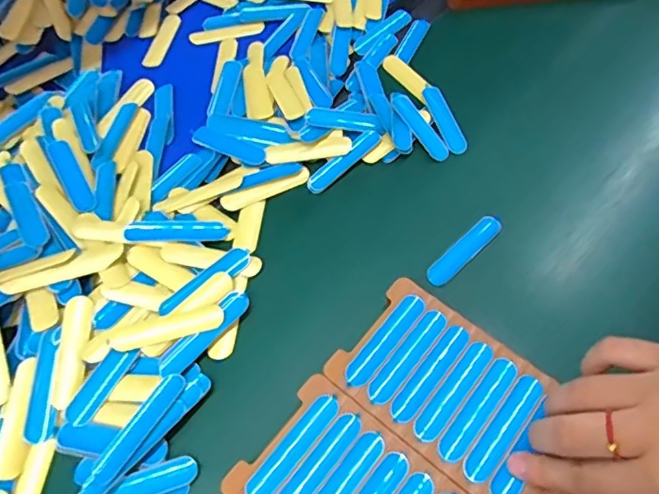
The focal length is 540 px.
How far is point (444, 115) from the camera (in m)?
0.40
